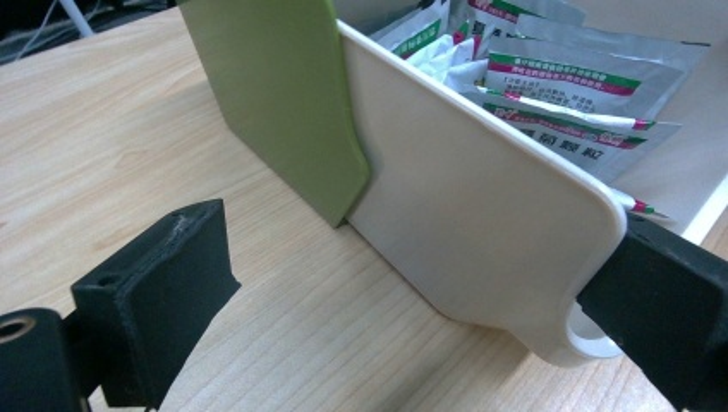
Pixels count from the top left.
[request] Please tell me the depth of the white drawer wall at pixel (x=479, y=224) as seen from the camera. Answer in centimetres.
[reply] ~9.7 centimeters
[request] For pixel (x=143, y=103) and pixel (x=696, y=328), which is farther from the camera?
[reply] pixel (x=143, y=103)
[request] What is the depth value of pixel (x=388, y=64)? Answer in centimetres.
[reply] ~8.8 centimeters
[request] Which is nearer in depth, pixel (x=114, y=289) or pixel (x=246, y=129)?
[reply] pixel (x=114, y=289)
